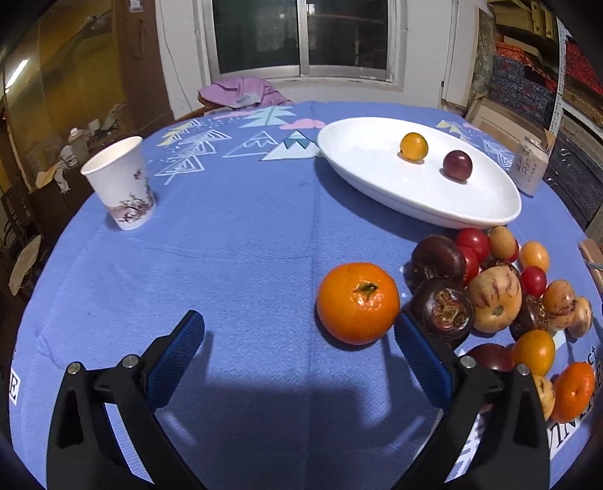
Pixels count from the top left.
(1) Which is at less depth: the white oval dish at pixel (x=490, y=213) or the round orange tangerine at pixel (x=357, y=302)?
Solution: The round orange tangerine.
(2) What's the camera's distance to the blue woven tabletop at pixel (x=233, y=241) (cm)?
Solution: Roughly 18.3 centimeters.
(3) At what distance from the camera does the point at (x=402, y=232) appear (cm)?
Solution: I'd estimate 18.2 centimeters.
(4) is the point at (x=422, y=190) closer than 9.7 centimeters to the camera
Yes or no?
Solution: no
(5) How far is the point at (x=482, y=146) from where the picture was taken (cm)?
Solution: The depth is 34.7 centimeters.
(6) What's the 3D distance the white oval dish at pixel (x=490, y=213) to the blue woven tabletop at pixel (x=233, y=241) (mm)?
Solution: The distance is about 261 millimeters.
